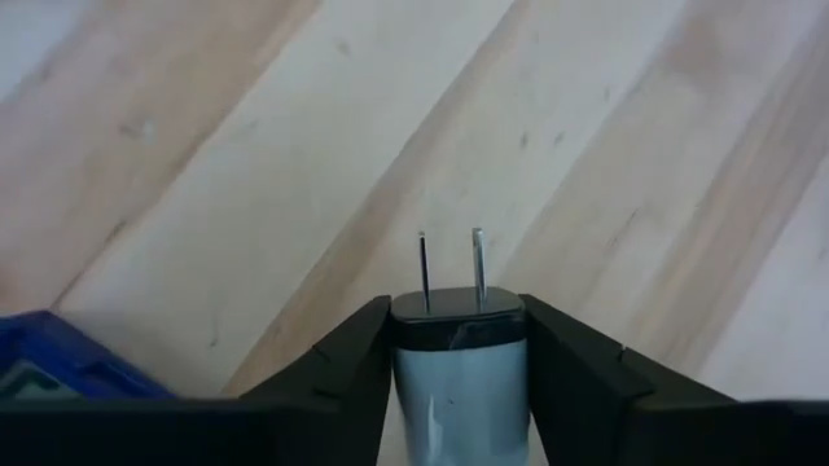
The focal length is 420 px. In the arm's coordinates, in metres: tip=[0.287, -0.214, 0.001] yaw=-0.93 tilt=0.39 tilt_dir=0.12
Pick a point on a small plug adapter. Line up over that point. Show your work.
Small plug adapter: at (460, 377)
Where the gripper would land: (457, 310)
Error right in the image ≈ -0.007 m
Error up in the image ≈ -0.009 m
Image right, in the arm's axes = (cos(yaw), sin(yaw)) = (cos(-0.93), sin(-0.93)) = (0.598, -0.802)
Image up, in the arm's axes = (-sin(yaw), cos(yaw)) = (0.802, 0.598)
Move = error right * image right + error up * image up = -0.007 * (0.598, -0.802) + (-0.009) * (0.802, 0.598) = (-0.011, 0.000) m
Target = tip + move = (0.287, -0.214) + (-0.011, 0.000) = (0.276, -0.214) m
Length of the move = sqrt((-0.011)^2 + 0.000^2) = 0.011 m
Lined up already (within 0.02 m)? 0.011 < 0.02, so yes
